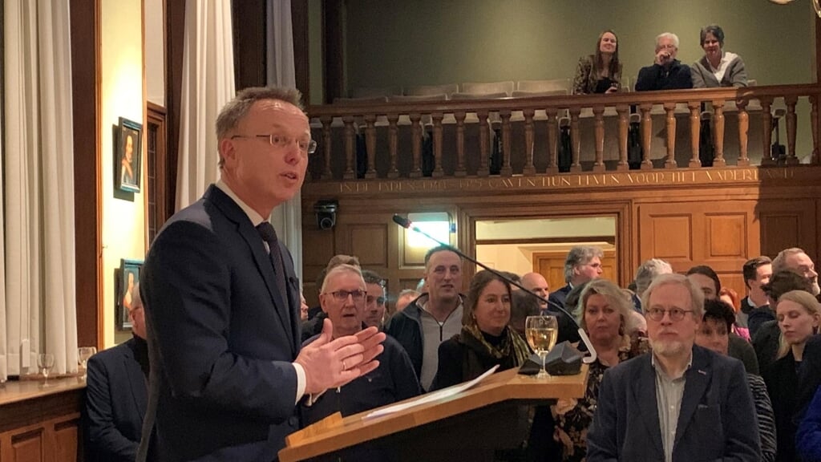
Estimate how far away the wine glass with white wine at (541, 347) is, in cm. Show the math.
Endpoints: (541, 315), (541, 377)
Physical size ~ 16.9 cm
Size in the image = 377 - 315 = 62 px
Focal length ~ 1030 px
Distance from the camera = focal length * physical size / size in the image = 1030 * 16.9 / 62 = 280.8 cm
